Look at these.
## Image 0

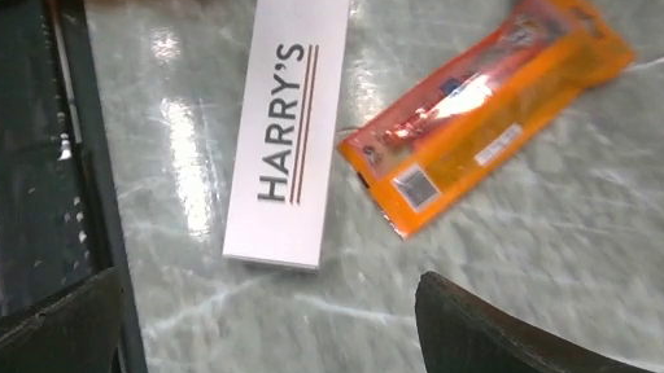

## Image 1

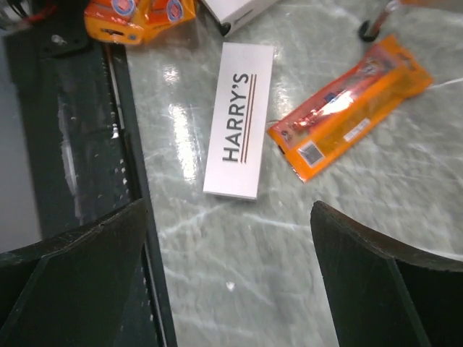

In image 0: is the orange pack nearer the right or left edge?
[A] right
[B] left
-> [A]
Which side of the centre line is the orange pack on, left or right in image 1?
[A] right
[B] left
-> [A]
